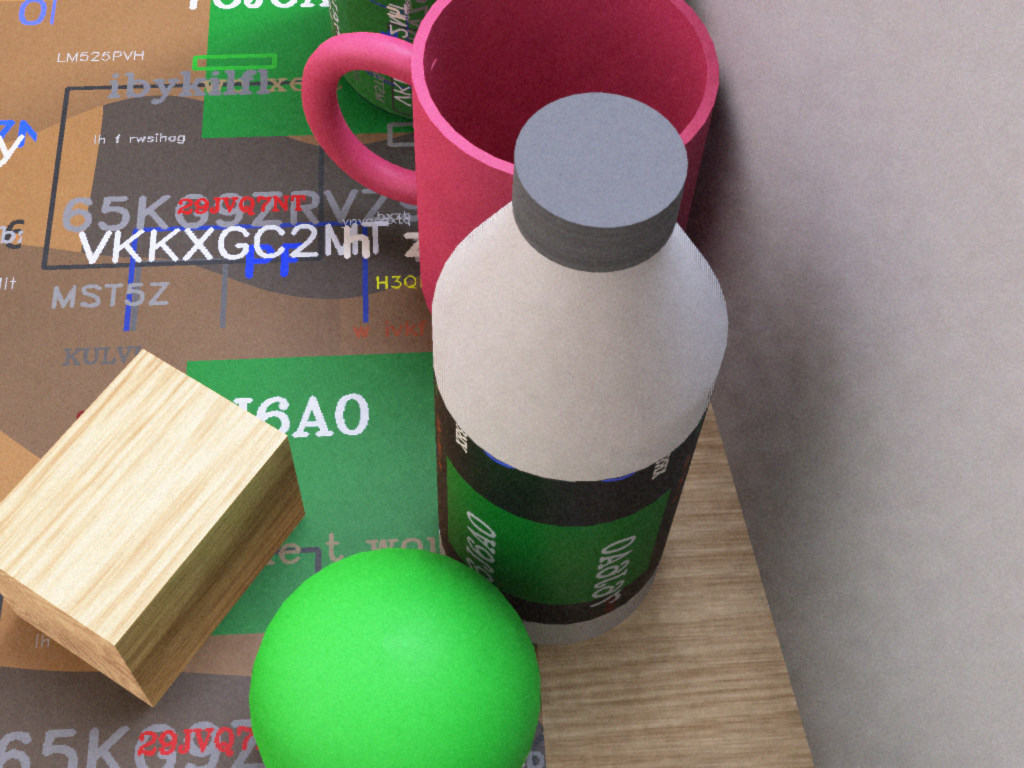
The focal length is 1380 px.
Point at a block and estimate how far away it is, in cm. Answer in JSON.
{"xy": [147, 524], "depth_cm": 32.4}
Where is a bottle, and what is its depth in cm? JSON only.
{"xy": [574, 368], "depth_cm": 25.5}
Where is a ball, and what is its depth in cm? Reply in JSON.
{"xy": [395, 669], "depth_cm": 28.6}
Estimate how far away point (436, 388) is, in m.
0.29
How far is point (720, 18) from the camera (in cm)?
34.0
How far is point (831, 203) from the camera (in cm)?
28.2
